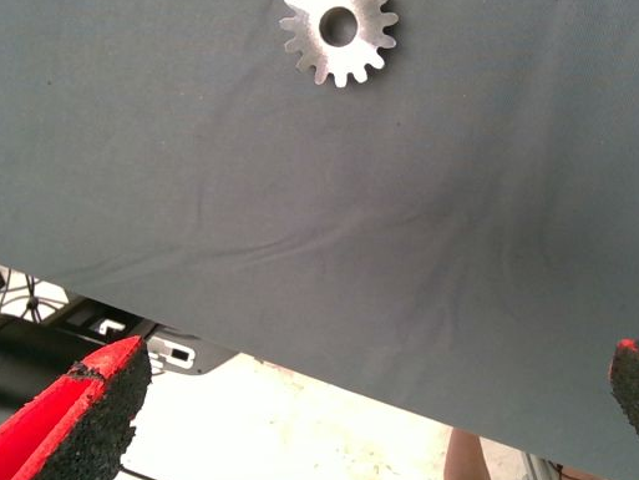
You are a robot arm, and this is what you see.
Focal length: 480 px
What's the z-distance of the spot at <422, 18> from the camera in inches? A rough figure will do. Return JSON.
=> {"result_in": 8}
Distance, the spot at <593, 289> to the spot at <419, 71> in inches? A rough figure will do. Return JSON.
=> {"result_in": 6}
what's the real distance the spot at <191, 192> to the spot at <75, 190>
Measure in inches. A rough figure will do. Return JSON.
=> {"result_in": 3}
What depth would a depth sensor at the camera report for the spot at <191, 192> in inches? A rough figure will do. Return JSON.
=> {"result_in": 11}
Which is closer to the camera if you compare the spot at <75, 190> and the spot at <419, 71>? Return JSON.
=> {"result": "spot at <419, 71>"}
